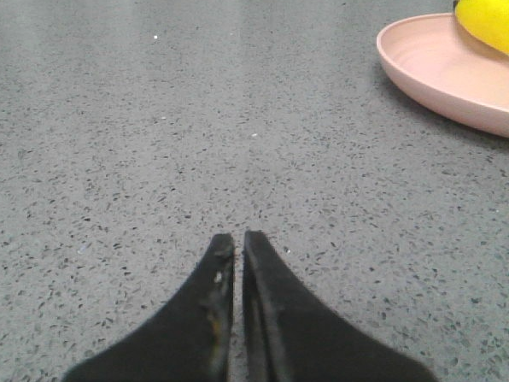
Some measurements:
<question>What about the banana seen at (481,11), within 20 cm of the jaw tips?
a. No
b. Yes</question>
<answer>a.</answer>
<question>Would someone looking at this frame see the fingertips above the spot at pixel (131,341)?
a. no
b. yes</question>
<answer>b.</answer>
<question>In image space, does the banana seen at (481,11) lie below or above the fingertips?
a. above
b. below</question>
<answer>a.</answer>
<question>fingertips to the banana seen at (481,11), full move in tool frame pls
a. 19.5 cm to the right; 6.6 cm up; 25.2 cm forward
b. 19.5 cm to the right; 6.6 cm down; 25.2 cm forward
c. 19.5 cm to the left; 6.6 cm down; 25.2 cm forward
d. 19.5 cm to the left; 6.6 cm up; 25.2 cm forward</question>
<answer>a.</answer>
